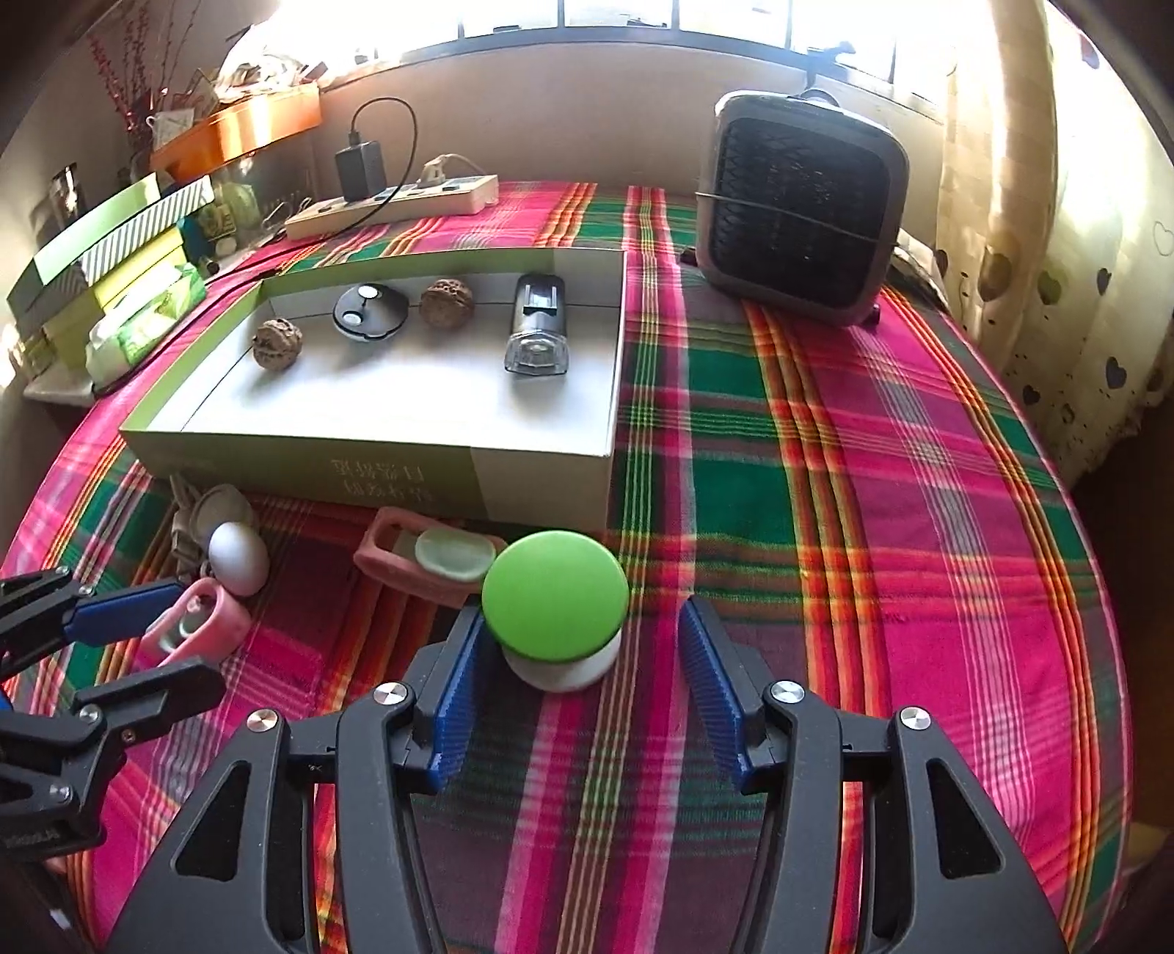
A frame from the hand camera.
In the photo, the grey fan heater at x=803, y=209 appears, relative to the black charger at x=359, y=172, more to the right.
Since the grey fan heater at x=803, y=209 won't move, the shallow green box at x=543, y=478 must go to the right in the image to meet it.
If the grey fan heater at x=803, y=209 were picked up and set down at the round black gadget at x=368, y=312, it would have traveled across the image to the left.
the pink case at x=412, y=551 is the destination; in depth from the camera, the black bike light at x=537, y=335 goes closer
In this shot, the vertical image direction of the shallow green box at x=543, y=478 with respect to the black charger at x=359, y=172 is down.
Judged by distance to the camera, the pink case at x=412, y=551 versus the round black gadget at x=368, y=312 is closer.
